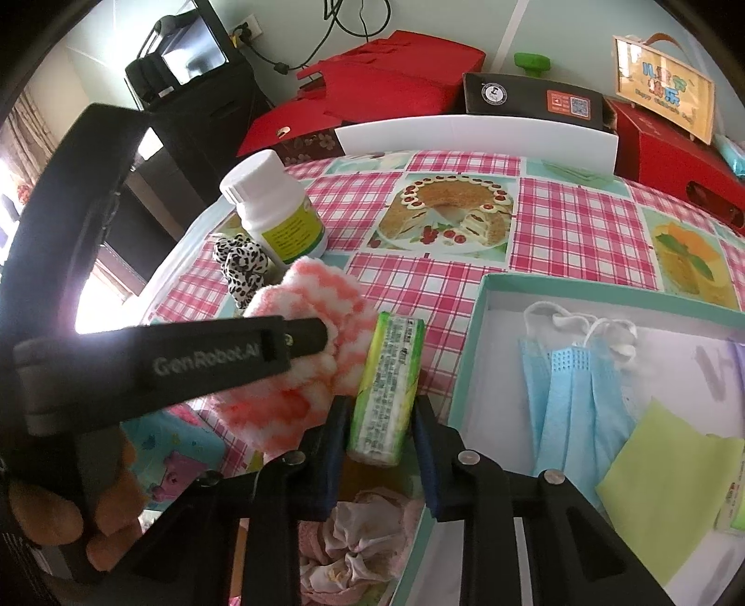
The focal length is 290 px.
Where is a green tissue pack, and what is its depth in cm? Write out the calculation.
Pixel: (388, 387)
Opposite edges: (360, 383), (415, 396)
Size in the image = √((415 - 360)² + (396 - 383)²) = 57 px
Actual size ≈ 2.2 cm
Distance from the camera = focal length × actual size / size in the image = 290 × 2.2 / 57 = 11.2 cm
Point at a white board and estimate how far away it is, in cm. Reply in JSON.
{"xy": [474, 138], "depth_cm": 28.6}
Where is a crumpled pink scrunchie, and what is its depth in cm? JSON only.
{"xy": [358, 536], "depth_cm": 9.8}
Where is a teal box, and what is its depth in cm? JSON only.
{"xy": [488, 303], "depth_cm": 15.2}
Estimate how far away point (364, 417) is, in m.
0.101
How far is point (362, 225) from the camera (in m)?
0.248
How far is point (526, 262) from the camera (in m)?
0.174
